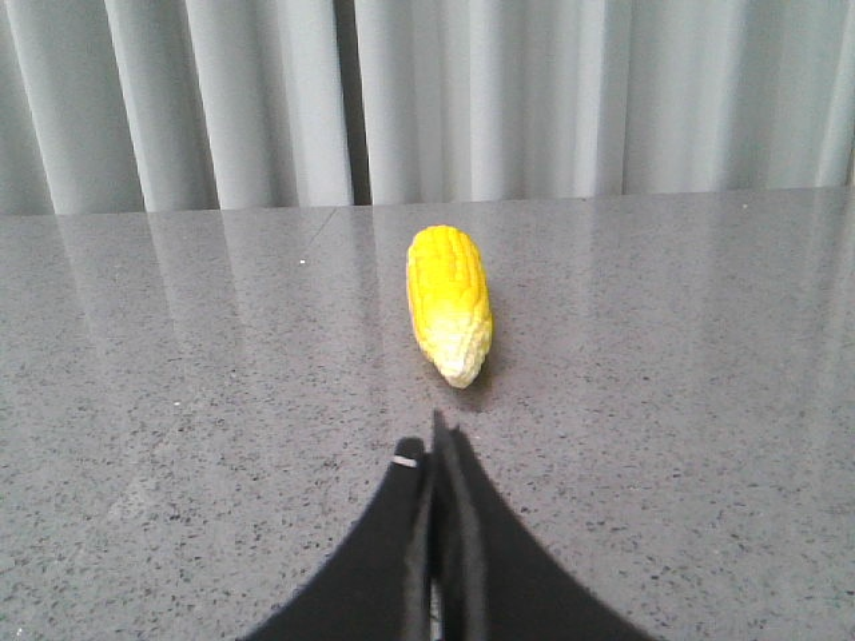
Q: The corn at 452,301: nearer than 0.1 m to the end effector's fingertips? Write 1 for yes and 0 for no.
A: 0
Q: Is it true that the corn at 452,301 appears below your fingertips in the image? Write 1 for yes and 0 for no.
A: 0
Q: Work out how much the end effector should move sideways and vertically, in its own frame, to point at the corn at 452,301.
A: 0.011 m to the right, 0.049 m down
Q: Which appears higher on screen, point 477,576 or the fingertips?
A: the fingertips
